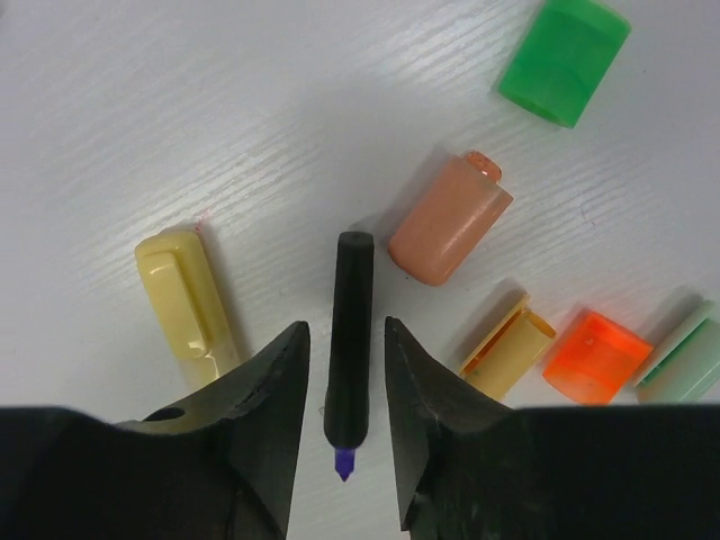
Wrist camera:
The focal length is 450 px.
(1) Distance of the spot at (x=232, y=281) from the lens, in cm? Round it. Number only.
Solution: 17
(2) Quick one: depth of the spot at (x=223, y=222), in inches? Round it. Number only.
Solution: 6
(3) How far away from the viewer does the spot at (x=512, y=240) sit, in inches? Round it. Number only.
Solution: 6
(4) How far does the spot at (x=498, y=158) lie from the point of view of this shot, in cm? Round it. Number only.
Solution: 15
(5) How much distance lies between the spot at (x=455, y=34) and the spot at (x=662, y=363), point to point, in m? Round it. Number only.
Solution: 0.13
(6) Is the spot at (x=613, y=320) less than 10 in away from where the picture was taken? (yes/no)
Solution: yes
